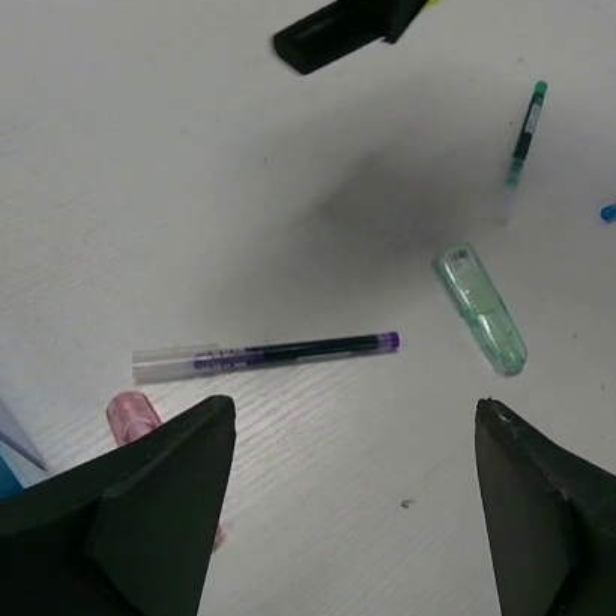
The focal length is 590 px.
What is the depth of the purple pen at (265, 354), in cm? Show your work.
Physical size ≈ 14.2 cm
Opposite edges: (132, 368), (398, 342)
Size in pixels = √((398 - 132)² + (368 - 342)²) = 267 px
Distance from the camera = focal length × physical size / size in pixels = 590 × 14.2 / 267 = 31.4 cm
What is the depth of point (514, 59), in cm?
46.0
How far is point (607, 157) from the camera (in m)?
0.437
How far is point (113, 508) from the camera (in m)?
0.083
